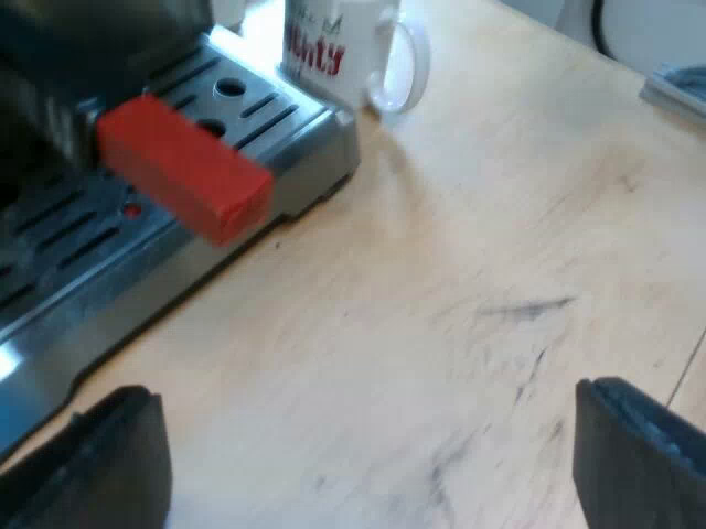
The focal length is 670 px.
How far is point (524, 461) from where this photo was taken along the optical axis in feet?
1.148

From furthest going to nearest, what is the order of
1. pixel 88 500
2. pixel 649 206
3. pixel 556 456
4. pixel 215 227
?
pixel 649 206
pixel 556 456
pixel 215 227
pixel 88 500

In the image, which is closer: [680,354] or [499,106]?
[680,354]

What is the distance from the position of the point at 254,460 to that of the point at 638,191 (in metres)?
0.348

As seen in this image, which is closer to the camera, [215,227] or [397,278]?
[215,227]

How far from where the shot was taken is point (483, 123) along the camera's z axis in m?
0.526

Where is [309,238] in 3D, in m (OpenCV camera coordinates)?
(-0.033, -0.027, 0.423)

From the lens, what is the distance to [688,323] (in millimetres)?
428

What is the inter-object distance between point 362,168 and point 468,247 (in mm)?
96

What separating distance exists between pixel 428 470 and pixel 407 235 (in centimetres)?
16.1

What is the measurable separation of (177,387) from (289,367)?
59 millimetres

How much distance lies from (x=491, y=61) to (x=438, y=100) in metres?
0.084

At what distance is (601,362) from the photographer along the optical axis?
398mm

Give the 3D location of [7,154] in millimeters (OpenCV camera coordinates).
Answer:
(-185, -66, 352)

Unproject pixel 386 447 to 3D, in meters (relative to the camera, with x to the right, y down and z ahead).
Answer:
(0.013, 0.085, 0.342)

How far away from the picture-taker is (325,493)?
0.323 metres

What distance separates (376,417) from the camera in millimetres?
352

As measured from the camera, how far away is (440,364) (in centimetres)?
37.9

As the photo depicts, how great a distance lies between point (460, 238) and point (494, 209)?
0.134ft

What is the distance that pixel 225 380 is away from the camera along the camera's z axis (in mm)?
352

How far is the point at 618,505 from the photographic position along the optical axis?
0.104 m

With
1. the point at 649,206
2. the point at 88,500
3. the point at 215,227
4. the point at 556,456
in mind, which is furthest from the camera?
the point at 649,206

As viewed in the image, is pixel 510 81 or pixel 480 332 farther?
pixel 510 81
